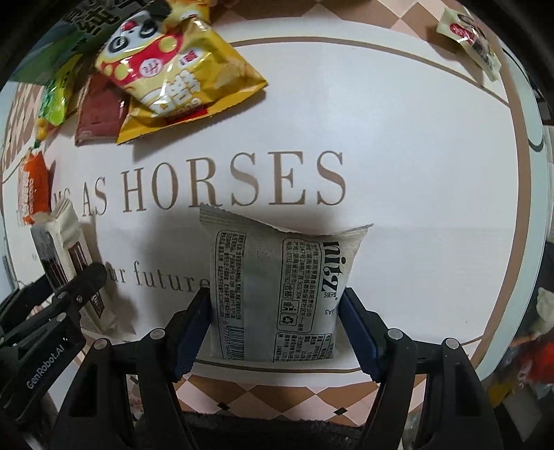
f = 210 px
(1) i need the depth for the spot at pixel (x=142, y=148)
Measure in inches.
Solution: 4.4 in
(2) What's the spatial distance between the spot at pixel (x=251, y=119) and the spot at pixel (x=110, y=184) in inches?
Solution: 4.5 in
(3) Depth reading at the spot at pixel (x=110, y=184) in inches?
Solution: 4.7 in
